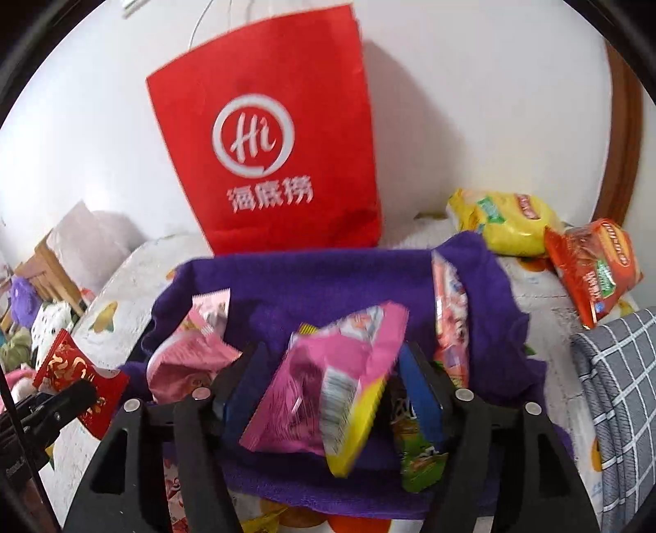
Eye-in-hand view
### is there a green packet here
(yes/no)
Yes.

### The pink packet at pixel 328,381 from the spot at 178,348, distance? Use a full sentence.
The distance from the pink packet at pixel 328,381 to the spot at 178,348 is 11.1 centimeters.

### Where in the image do you see a pink wrapper, and how far from the camera (in cm)?
189,357, 14.4 centimeters

### Report the depth value at the yellow bag at pixel 504,222. Use a full sentence.
The yellow bag at pixel 504,222 is at a depth of 23.4 centimeters.

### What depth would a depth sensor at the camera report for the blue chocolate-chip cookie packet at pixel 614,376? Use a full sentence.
I can't answer that: there isn't a blue chocolate-chip cookie packet in the photo.

